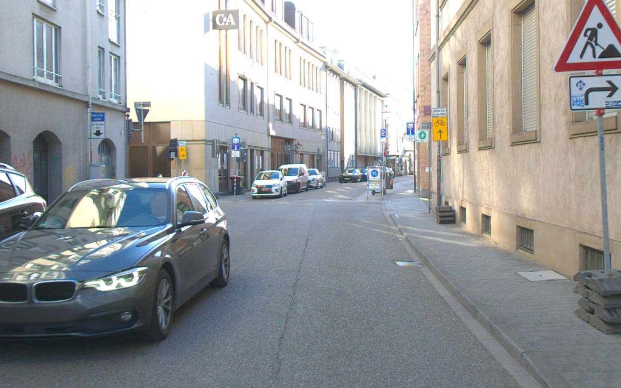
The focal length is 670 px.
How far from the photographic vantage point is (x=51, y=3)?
17829 millimetres

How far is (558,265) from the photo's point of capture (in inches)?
371

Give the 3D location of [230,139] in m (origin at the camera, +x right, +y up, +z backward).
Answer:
(-4.00, 2.63, -33.98)

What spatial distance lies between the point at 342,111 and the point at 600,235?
7155cm

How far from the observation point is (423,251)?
40.4 feet

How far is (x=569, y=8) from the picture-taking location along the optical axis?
8.71 m

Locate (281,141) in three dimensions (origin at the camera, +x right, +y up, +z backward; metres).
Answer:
(-2.38, 4.12, -55.15)

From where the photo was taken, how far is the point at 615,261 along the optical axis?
7.54 metres

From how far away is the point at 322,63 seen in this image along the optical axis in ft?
224

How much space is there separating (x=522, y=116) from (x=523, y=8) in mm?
1743

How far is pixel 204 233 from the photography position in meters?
7.85

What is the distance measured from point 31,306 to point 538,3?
810 cm

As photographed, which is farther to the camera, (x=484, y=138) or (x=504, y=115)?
(x=484, y=138)

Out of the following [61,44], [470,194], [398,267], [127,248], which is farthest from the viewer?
[61,44]

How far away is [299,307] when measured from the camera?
25.4 feet

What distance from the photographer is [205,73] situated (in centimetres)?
3535

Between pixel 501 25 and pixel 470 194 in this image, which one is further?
pixel 470 194

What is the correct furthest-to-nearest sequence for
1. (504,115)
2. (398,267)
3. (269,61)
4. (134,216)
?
(269,61) > (504,115) > (398,267) > (134,216)

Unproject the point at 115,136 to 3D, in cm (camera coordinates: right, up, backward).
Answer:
(-653, 183, -2271)

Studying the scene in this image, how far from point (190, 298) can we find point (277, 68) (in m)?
46.7

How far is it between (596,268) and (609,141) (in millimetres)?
1652

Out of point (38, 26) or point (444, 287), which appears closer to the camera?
point (444, 287)

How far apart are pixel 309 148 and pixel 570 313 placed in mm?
56913
